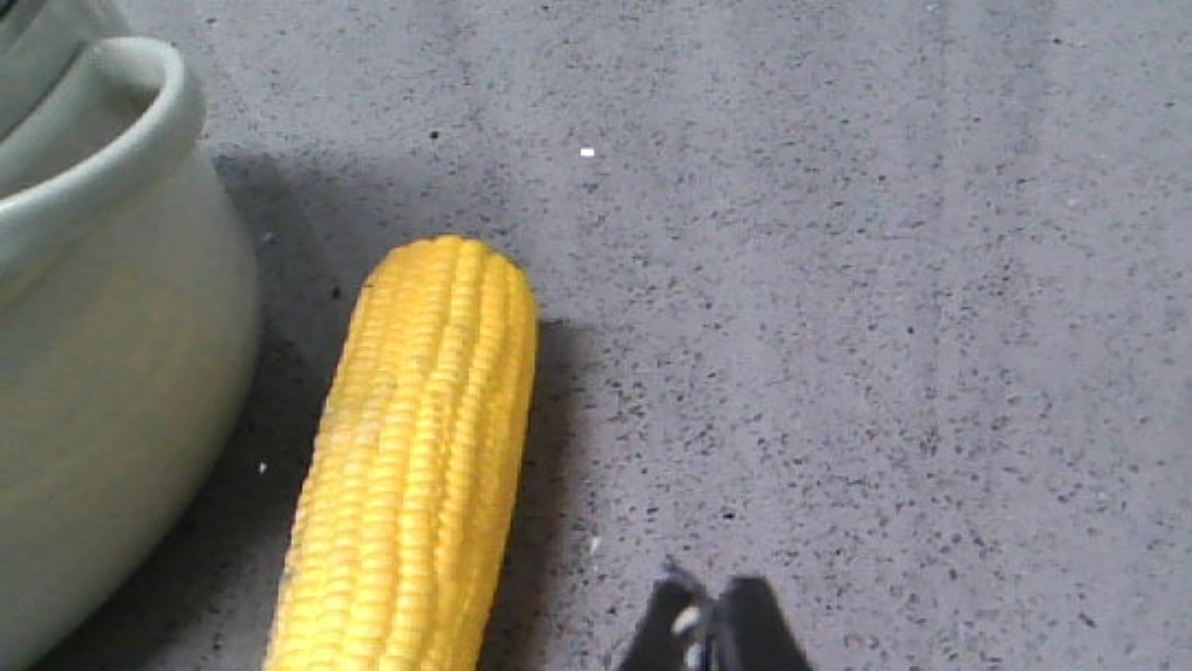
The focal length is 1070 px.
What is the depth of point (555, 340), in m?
0.338
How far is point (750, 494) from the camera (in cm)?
28.6
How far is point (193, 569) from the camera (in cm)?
28.8
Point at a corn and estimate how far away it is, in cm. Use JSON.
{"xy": [406, 501], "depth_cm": 23.8}
